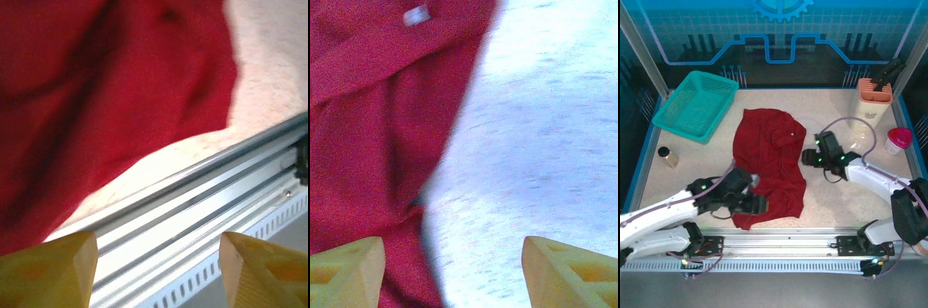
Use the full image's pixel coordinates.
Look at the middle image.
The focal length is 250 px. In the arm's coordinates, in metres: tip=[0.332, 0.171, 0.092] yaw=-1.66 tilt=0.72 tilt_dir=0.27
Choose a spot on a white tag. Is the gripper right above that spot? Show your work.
White tag: pixel (416, 14)
Spot straight below the gripper: (488, 231)
Offset right in the picture ≈ -0.044 m
Offset up in the picture ≈ 0.160 m
Picture right, in the arm's axes = (cos(yaw), sin(yaw)) = (cos(-1.66), sin(-1.66)) = (-0.089, -0.996)
Picture up, in the arm's axes = (-sin(yaw), cos(yaw)) = (0.996, -0.089)
Move = offset right * picture right + offset up * picture up = -0.044 * (-0.089, -0.996) + 0.160 * (0.996, -0.089) = (0.163, 0.030) m
New position = tip + move = (0.332, 0.171) + (0.163, 0.030) = (0.495, 0.201) m
Distance to move = sqrt(0.163^2 + 0.030^2) = 0.166 m
Lined up (within 0.02 m)? 0.166 >= 0.02, so no
